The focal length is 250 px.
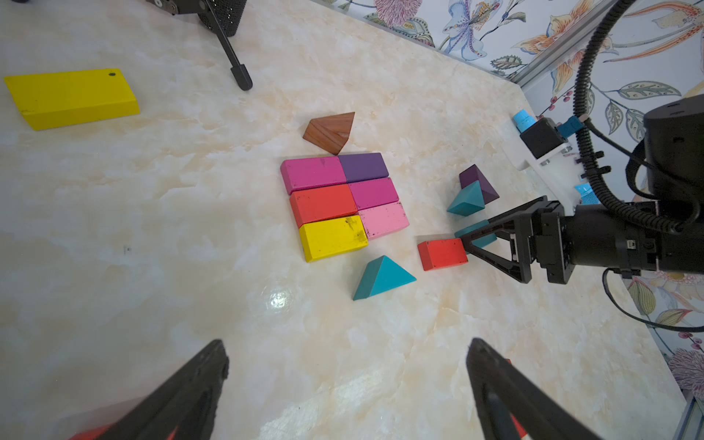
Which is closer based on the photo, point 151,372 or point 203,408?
point 203,408

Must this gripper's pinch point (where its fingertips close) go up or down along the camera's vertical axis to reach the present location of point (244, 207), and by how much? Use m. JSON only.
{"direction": "up", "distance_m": 0.056}

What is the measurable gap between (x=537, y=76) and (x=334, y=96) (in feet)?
2.208

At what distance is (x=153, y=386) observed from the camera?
0.485ft

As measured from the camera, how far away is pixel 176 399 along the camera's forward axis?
69mm

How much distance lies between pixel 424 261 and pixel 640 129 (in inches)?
24.71

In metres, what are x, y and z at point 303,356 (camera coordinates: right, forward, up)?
(-0.035, 0.191, -0.103)

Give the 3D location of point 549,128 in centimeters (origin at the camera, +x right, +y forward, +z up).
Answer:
(18.9, 23.2, 7.5)

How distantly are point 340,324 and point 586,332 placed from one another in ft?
1.394

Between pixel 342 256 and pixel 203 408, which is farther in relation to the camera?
pixel 342 256

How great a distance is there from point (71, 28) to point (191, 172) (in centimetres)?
14.5

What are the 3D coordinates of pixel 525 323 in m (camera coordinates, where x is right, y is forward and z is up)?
(0.233, 0.326, -0.135)

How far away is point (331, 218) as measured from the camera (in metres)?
0.231

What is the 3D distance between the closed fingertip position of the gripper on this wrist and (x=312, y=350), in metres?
0.115

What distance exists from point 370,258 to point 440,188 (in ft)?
0.530

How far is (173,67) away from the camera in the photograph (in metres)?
0.227

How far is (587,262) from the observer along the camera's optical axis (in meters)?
0.229

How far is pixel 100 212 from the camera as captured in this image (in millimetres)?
166

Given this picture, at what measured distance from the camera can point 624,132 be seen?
0.543 meters

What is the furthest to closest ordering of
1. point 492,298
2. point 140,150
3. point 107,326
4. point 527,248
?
point 492,298, point 527,248, point 140,150, point 107,326

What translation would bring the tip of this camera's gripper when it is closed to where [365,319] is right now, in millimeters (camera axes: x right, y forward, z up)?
(15, 130, -39)

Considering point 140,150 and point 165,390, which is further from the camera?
point 140,150

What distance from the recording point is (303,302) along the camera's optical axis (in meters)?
0.205

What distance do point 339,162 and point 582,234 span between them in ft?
0.777

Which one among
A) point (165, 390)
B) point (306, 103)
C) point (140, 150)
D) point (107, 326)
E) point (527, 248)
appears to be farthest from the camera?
point (306, 103)

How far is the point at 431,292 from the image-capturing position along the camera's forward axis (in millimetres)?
271

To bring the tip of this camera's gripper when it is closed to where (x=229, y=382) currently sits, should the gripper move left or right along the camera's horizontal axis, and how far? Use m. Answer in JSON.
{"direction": "left", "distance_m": 0.080}
